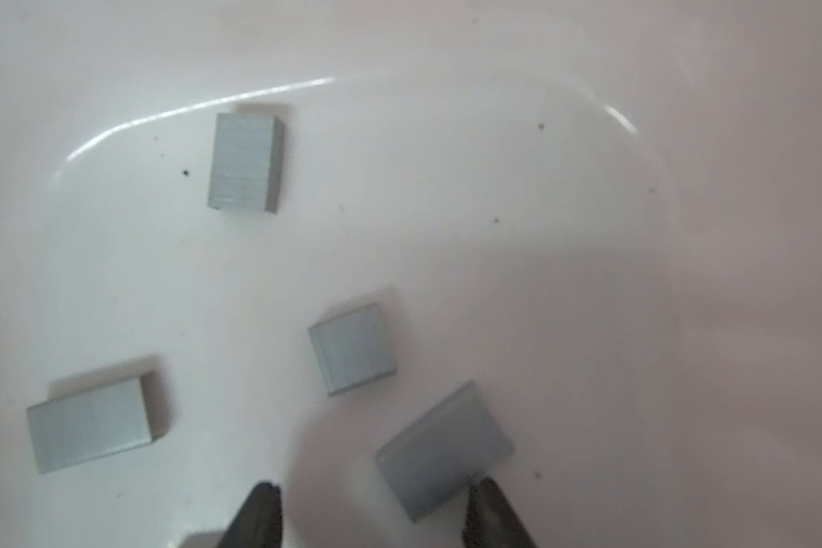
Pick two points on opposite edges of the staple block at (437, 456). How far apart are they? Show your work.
Physical span ≈ 2.3 cm
Edge pixels: (393, 490), (492, 416)
Apparent span = sqrt((492 - 393)^2 + (490 - 416)^2) = 124 px
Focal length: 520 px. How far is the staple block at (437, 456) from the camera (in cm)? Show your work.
Distance = focal length * physical span / apparent span = 520 * 2.3 / 124 = 9.6 cm
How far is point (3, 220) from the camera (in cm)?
10.4
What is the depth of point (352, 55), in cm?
10.5
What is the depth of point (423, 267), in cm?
10.1
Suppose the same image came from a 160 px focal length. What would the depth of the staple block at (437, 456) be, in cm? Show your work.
Distance = focal length * physical span / apparent span = 160 * 2.3 / 124 = 3.0 cm
